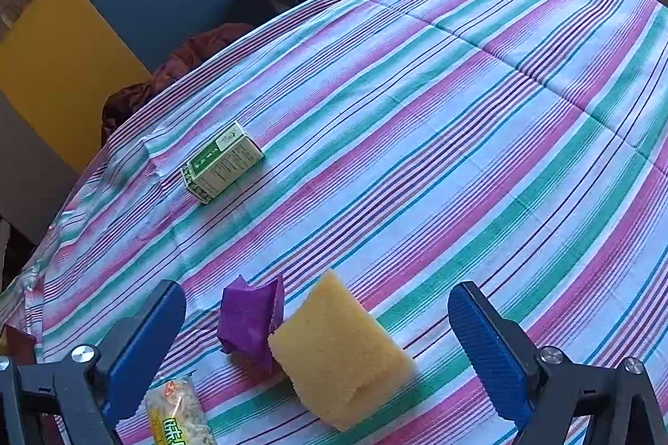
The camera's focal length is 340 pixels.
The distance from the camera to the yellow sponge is 14.3 centimetres.
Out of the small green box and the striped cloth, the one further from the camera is the small green box.
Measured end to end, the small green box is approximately 7.1 centimetres.
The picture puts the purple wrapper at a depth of 17.8 centimetres.
